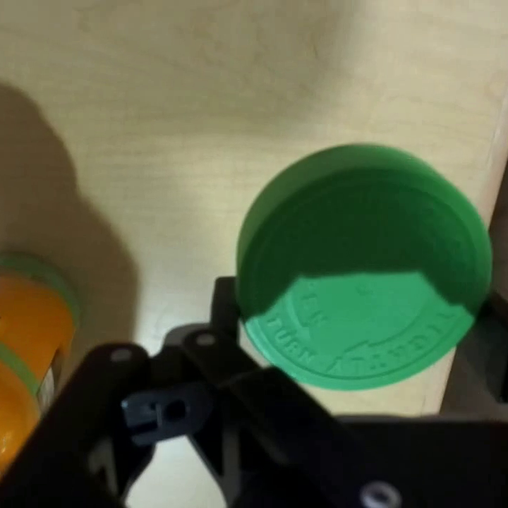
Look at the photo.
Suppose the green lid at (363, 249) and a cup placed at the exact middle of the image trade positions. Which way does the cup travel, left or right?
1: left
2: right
2
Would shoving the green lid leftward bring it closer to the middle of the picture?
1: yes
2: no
1
